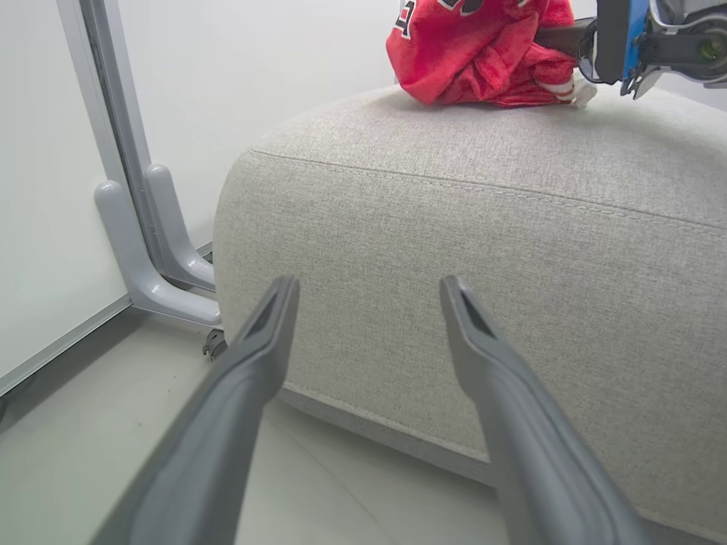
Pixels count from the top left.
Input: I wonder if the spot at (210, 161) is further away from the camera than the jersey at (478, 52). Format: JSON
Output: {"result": true}
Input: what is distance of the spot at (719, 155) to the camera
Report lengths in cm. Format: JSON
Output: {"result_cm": 22.0}
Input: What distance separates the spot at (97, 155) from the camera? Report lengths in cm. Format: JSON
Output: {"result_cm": 46.1}
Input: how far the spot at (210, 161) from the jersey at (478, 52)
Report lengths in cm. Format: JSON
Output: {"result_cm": 51.0}
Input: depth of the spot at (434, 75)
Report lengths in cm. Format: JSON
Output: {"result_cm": 28.4}
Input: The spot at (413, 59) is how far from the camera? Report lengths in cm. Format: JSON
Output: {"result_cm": 28.1}
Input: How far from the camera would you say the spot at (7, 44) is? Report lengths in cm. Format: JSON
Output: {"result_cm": 34.5}
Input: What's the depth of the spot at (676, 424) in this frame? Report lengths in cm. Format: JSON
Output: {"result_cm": 21.5}
